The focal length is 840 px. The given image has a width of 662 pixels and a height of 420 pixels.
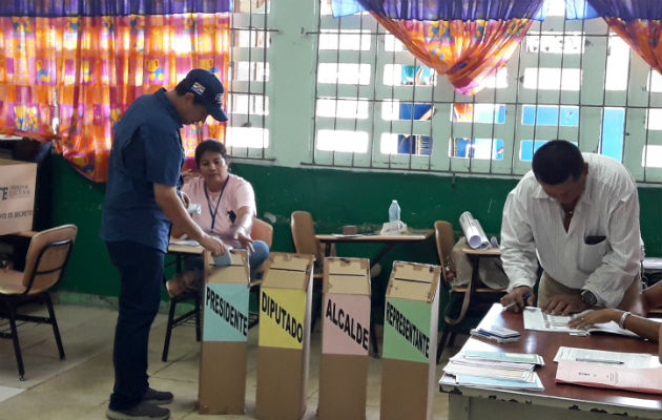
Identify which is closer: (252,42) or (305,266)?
(305,266)

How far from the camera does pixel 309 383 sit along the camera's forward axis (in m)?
4.78

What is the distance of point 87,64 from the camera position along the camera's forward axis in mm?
6371

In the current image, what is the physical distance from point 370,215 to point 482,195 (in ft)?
2.64

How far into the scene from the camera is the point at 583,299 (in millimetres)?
3451

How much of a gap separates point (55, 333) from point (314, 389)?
5.48ft

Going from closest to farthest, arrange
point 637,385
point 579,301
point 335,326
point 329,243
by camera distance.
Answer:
point 637,385, point 579,301, point 335,326, point 329,243

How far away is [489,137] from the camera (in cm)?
577

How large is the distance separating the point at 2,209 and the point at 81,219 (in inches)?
43.0

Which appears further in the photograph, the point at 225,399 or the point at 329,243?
the point at 329,243

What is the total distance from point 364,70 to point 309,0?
0.64m

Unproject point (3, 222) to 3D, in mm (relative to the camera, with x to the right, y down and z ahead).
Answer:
(-2173, 80, 5590)

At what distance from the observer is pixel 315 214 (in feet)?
20.0

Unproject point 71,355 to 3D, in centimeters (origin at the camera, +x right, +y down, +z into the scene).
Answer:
(-161, 91, 524)

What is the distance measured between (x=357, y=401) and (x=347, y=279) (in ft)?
1.93

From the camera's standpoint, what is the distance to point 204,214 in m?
5.33

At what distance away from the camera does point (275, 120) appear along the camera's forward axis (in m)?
6.18

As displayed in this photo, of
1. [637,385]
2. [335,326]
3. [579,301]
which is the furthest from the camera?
[335,326]

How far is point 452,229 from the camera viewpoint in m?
5.71

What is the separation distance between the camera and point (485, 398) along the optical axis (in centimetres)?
237

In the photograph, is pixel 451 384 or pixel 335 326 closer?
pixel 451 384

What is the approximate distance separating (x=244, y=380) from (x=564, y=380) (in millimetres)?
2154

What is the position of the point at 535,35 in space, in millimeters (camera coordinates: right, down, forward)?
(1363, -1167, 5613)
